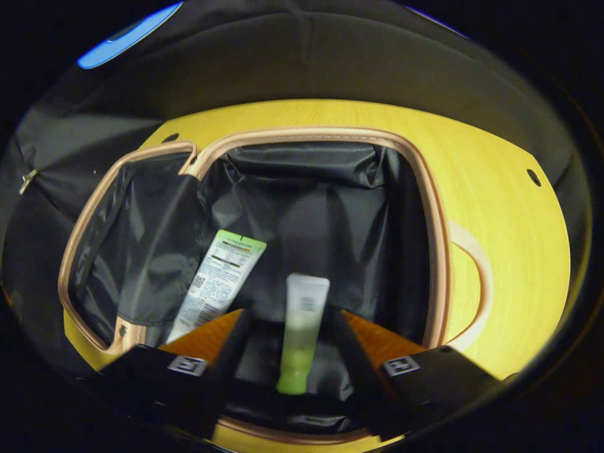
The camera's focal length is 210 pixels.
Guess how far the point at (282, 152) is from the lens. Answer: 0.202 meters
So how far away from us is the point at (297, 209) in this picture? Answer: 0.216 meters
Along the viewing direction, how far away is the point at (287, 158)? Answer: 0.203 meters
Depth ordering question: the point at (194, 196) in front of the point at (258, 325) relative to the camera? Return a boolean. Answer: False
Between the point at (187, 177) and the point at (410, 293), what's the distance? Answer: 0.237 meters
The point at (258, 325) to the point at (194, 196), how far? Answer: 0.159 meters
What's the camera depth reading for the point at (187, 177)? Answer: 0.180 meters
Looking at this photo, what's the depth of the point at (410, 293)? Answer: 0.130 meters
